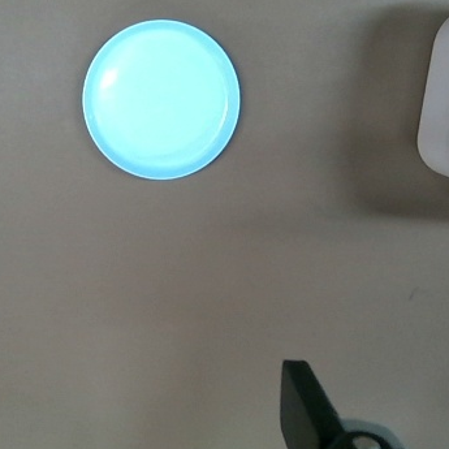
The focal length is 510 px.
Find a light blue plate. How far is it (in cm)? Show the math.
Location: (162, 98)
Opposite edges: (161, 20), (161, 178)
Size in the image = 178 - 20 = 158 px
Real size ≈ 18.6 cm
Distance = focal length × real size / size in the image = 510 × 18.6 / 158 = 60.0 cm
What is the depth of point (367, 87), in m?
0.610
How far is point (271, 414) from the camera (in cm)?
69.7
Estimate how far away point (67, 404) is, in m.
0.697
